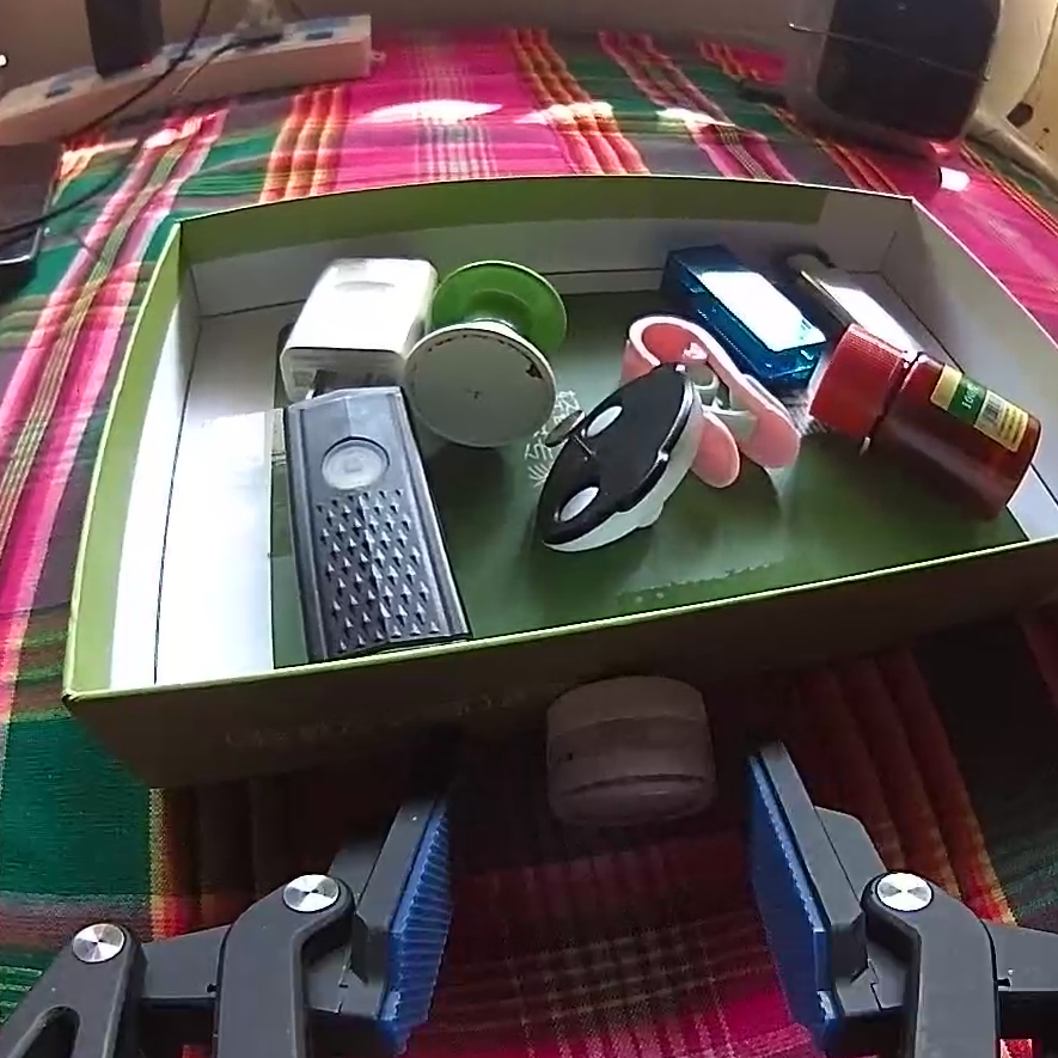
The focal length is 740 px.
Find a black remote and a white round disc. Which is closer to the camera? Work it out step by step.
Black remote: pixel (372, 561), depth ≈ 12.2 cm
White round disc: pixel (478, 383), depth ≈ 15.5 cm
Comparison: 12.2 < 15.5
Closer to the camera: black remote
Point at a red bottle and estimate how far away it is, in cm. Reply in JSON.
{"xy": [916, 409], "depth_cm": 16.5}
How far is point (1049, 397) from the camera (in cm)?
18.9
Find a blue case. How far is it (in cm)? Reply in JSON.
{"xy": [710, 286], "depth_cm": 20.0}
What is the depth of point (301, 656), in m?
0.133
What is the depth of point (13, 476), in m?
0.151
